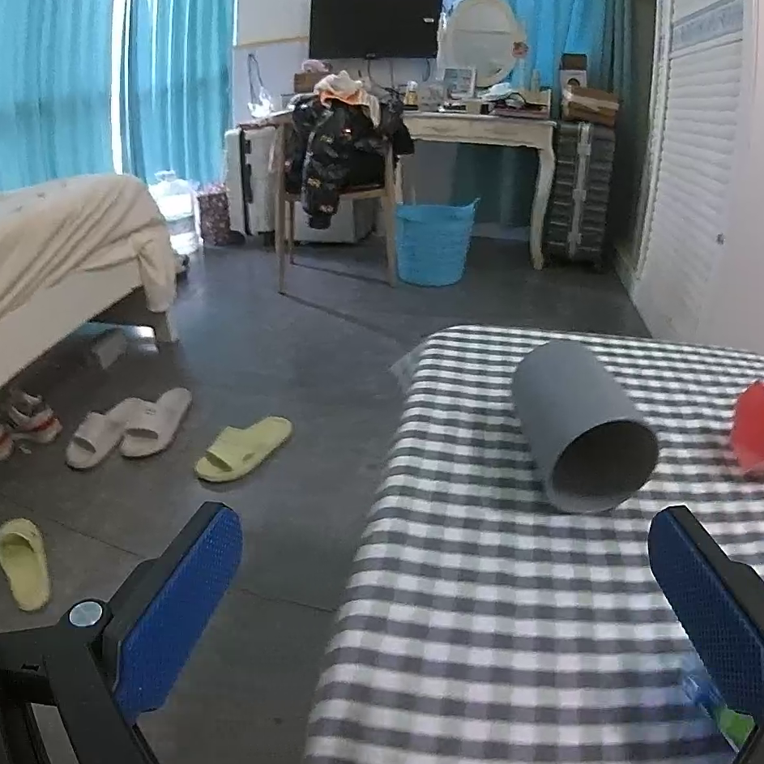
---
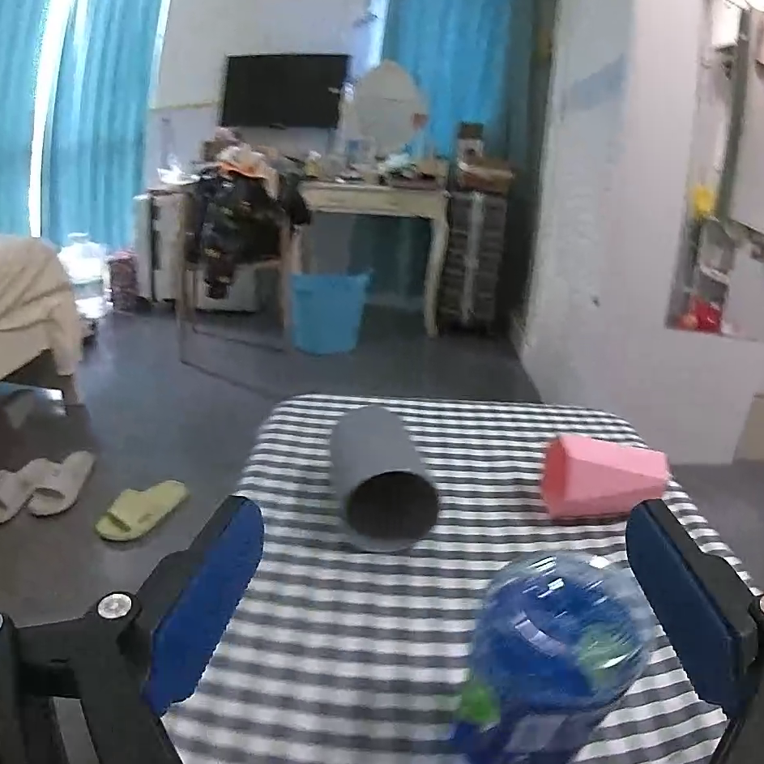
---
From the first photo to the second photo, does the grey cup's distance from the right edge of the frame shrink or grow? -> Grow
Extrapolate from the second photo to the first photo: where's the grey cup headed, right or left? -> Right
